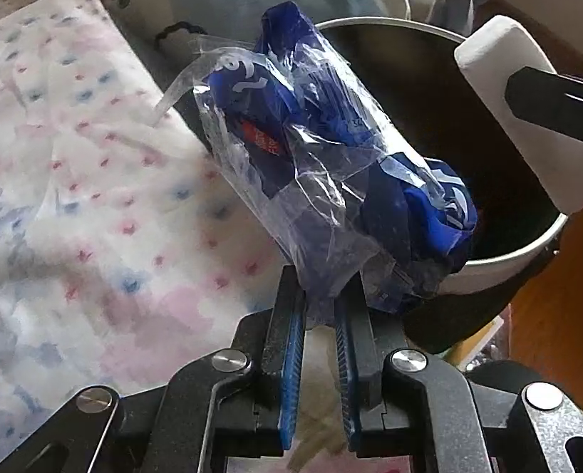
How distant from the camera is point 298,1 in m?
0.353

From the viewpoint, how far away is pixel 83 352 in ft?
0.576

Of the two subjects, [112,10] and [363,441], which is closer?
[363,441]

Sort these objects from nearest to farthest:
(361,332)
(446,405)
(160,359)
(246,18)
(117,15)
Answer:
(446,405) < (361,332) < (160,359) < (246,18) < (117,15)

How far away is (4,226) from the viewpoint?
201 mm

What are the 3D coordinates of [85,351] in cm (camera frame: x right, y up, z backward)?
(-9.1, -5.4, -17.6)

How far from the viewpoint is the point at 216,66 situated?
0.119m

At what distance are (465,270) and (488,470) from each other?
139 millimetres

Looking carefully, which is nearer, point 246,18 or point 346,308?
point 346,308

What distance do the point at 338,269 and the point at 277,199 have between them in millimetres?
24

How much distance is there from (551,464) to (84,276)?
0.196m

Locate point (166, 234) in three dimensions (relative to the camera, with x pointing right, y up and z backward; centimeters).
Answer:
(-6.0, 0.0, -20.7)

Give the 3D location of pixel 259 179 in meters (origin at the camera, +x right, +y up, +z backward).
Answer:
(-0.008, 0.015, -0.115)

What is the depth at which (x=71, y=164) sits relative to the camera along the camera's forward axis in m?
0.224

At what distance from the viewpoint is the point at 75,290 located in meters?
0.189

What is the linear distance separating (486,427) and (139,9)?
1.427ft

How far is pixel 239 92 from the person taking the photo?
0.115m

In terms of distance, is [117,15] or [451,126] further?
[117,15]

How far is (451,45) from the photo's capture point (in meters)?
0.285

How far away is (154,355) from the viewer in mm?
178

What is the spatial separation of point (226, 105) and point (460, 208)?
0.068m

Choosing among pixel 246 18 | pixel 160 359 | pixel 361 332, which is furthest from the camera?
pixel 246 18
